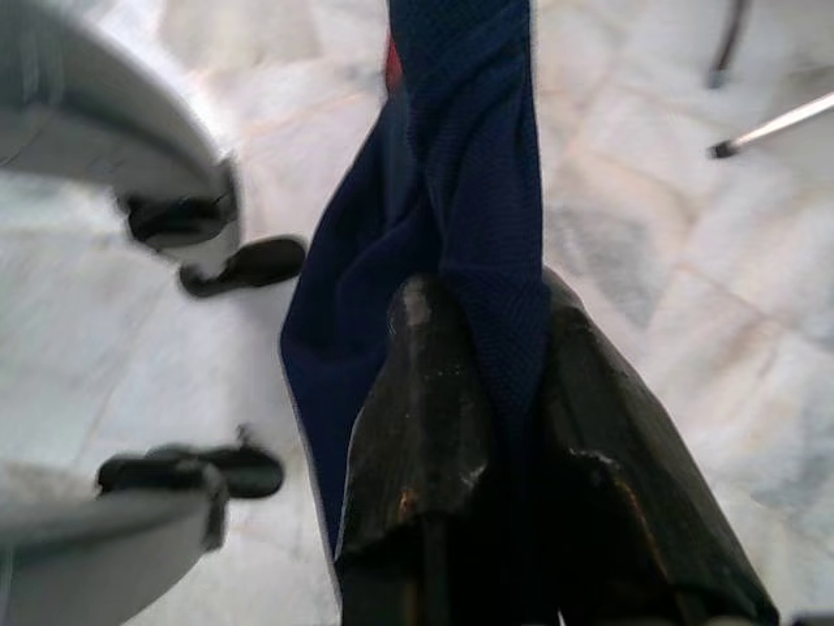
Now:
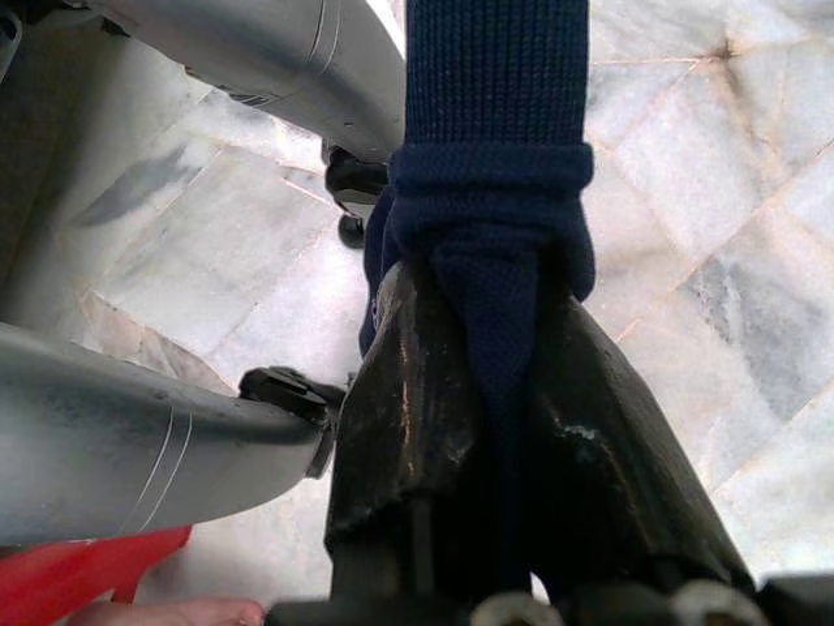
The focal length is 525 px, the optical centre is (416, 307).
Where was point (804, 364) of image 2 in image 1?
[644, 276]
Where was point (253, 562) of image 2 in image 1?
out of view
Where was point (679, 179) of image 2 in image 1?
hidden
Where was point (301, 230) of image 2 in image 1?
[139, 297]
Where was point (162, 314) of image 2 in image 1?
[0, 439]
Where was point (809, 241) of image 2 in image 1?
[614, 170]
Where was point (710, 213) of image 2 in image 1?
hidden
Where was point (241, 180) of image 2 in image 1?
[53, 264]
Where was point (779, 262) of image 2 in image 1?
[597, 195]
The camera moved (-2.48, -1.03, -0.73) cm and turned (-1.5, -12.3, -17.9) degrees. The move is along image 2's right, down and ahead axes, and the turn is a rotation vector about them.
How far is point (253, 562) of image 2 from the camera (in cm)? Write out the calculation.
Same point in image 1: out of view, so can't triangulate
Depth by eye: about 76.7 cm
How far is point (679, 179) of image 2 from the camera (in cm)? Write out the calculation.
Same point in image 1: hidden, so can't triangulate
Depth by eye: about 80.8 cm
